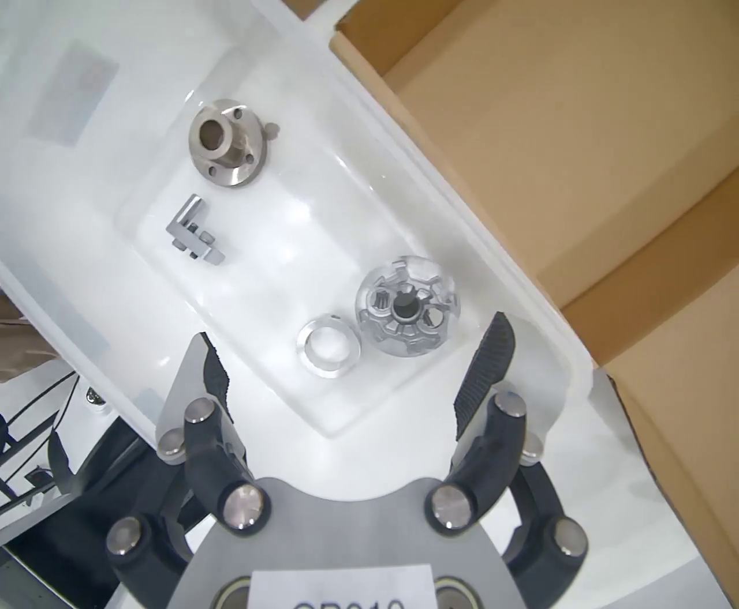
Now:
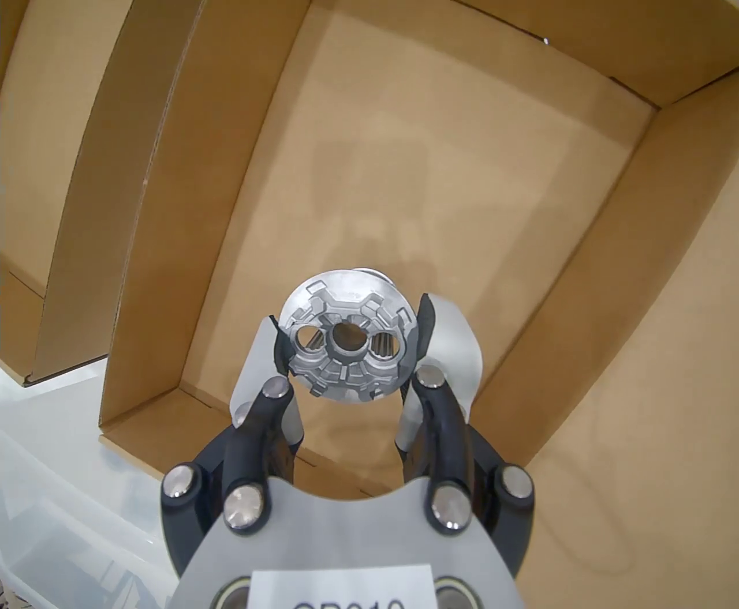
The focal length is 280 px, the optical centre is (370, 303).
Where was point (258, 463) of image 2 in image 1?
on the gripper
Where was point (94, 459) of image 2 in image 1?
[151, 181]
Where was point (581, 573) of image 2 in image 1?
out of view
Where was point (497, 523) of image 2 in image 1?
on the gripper
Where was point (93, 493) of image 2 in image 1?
[119, 231]
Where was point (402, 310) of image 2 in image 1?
moved
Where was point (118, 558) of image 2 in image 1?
[109, 331]
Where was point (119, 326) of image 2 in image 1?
out of view
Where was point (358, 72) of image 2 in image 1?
out of view
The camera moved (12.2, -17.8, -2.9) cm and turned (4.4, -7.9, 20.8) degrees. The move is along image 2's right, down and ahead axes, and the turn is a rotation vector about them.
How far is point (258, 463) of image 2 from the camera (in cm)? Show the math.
In image 1: it moves with the camera, so can't triangulate
Estimated depth ≈ 6.4 cm
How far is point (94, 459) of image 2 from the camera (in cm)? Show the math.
In image 1: (151, 181)
Lens distortion: too large to triangulate
Estimated depth ≈ 26.7 cm
